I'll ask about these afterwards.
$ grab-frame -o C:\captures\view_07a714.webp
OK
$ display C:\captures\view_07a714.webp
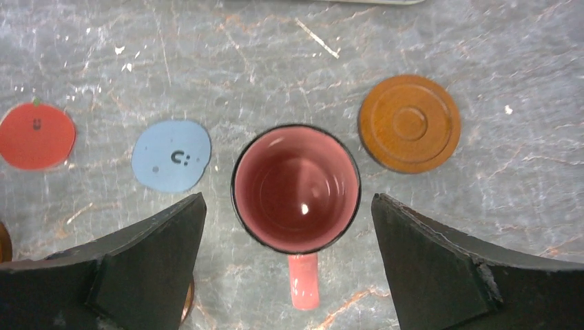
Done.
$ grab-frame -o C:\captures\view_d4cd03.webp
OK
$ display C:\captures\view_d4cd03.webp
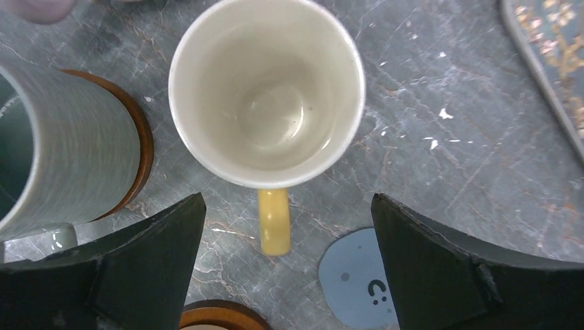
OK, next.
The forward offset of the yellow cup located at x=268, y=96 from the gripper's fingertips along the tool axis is 0.095 meters.
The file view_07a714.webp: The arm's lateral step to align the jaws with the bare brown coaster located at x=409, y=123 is 0.131 meters right.
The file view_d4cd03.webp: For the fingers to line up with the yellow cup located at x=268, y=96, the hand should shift 0.014 meters left.
